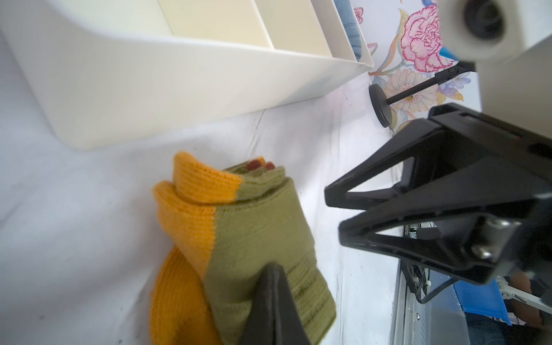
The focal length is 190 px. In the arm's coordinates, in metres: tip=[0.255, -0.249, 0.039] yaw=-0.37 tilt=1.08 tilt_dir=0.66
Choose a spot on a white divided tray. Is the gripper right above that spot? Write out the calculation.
White divided tray: at (179, 83)
Spot straight below the gripper: (233, 275)
Error right in the picture ≈ -0.061 m
Error up in the picture ≈ 0.061 m
Picture right, in the arm's axes = (cos(yaw), sin(yaw)) = (cos(-0.37), sin(-0.37)) = (0.932, -0.362)
Picture up, in the arm's axes = (-sin(yaw), cos(yaw)) = (0.362, 0.932)
Move = error right × picture right + error up × picture up = -0.061 × (0.932, -0.362) + 0.061 × (0.362, 0.932) = (-0.035, 0.079) m
Target = tip + move = (0.255, -0.249) + (-0.035, 0.079) = (0.220, -0.170) m
Length of the move = √((-0.035)² + 0.079²) = 0.086 m
Lined up (within 0.02 m)? 0.086 ≥ 0.02, so no
